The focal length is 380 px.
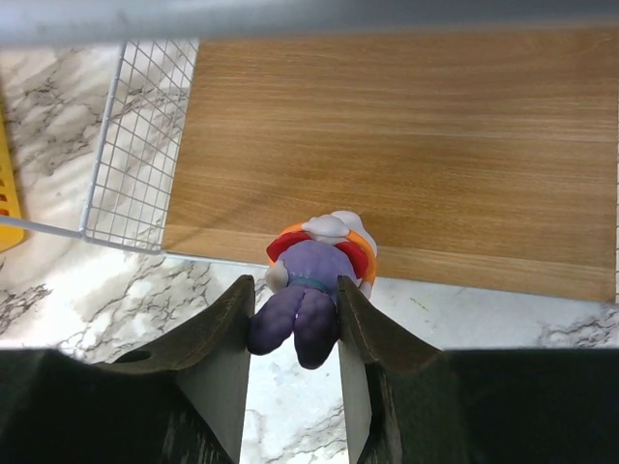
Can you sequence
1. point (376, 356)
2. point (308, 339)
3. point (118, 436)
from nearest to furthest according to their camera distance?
point (118, 436) < point (376, 356) < point (308, 339)

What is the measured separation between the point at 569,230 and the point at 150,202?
0.29 meters

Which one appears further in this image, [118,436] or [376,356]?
[376,356]

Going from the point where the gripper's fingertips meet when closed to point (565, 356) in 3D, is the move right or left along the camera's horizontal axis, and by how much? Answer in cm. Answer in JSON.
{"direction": "right", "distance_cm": 2.9}

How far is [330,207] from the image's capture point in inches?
10.03

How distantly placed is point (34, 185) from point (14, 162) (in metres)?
0.03

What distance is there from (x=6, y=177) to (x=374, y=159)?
30.1cm

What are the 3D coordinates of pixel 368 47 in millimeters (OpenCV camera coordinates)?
(39, -132, 267)

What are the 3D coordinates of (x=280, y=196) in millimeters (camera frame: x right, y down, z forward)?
(-22, -26, 263)

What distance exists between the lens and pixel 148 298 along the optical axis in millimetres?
288

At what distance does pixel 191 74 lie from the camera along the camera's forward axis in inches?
12.23

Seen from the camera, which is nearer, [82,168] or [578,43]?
[578,43]

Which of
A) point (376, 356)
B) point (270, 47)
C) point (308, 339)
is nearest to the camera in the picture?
point (376, 356)

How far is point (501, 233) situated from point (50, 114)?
380 millimetres

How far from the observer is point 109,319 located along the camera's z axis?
0.29 meters

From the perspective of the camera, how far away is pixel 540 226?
8.90 inches

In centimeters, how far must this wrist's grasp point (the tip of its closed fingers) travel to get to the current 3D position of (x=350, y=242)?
3.8

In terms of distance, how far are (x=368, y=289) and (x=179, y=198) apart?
169 millimetres

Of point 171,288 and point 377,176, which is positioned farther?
point 171,288

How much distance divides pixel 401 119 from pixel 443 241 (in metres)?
0.09

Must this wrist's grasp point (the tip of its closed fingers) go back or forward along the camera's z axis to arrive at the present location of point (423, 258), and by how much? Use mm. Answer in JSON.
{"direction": "forward", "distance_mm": 89}

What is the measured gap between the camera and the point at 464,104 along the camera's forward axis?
0.25 m

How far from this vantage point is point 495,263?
9.02 inches

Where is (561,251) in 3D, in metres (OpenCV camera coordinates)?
(0.147, 0.010, 0.222)

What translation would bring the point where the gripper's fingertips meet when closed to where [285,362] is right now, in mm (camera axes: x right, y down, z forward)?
(-12, 68, 110)

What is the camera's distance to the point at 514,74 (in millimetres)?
243

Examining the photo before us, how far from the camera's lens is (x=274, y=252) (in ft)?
0.58
